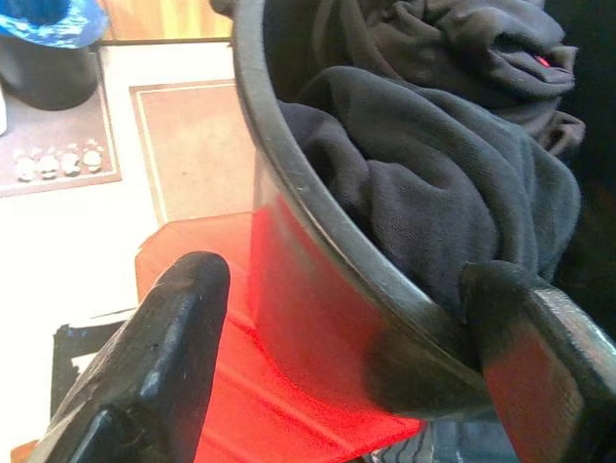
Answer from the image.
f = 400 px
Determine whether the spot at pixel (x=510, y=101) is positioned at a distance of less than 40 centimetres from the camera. Yes
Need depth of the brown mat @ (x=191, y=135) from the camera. 109.8 centimetres
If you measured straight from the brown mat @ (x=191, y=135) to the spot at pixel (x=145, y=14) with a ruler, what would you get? 37.9 centimetres
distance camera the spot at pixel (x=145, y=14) 111.9 centimetres
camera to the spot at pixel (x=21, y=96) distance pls 101.9 centimetres
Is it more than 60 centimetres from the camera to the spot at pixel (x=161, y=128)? Yes
